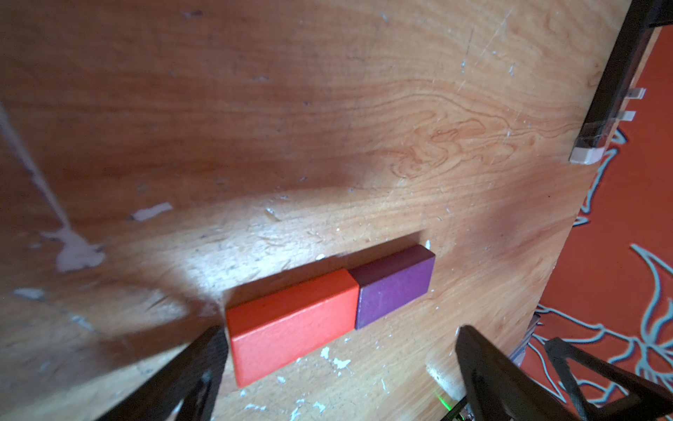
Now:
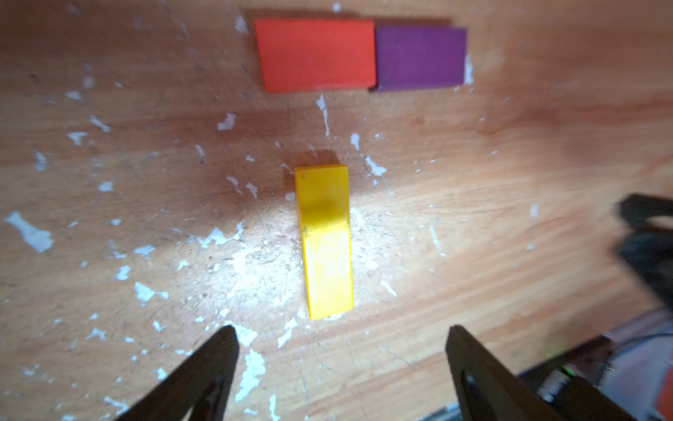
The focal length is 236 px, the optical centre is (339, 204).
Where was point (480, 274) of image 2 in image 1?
[414, 388]
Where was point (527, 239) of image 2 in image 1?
[449, 349]
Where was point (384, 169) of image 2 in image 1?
[349, 361]
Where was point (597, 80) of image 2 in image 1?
[511, 235]
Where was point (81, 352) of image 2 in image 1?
out of view
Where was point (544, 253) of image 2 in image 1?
hidden
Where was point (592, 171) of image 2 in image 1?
[496, 289]
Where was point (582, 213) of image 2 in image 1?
[485, 317]
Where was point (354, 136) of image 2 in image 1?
[325, 349]
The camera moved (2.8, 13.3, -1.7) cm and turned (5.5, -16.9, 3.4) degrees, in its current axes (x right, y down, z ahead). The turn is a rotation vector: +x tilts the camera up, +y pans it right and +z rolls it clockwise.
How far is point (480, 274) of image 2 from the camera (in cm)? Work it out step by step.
In image 1: (414, 388)
Lens distortion: small, but non-square pixels can throw off triangulation
Depth by eye ~ 20.7 cm
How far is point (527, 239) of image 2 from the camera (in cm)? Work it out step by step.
In image 1: (449, 349)
Lens distortion: small, but non-square pixels can throw off triangulation
Depth by eye ~ 21.5 cm
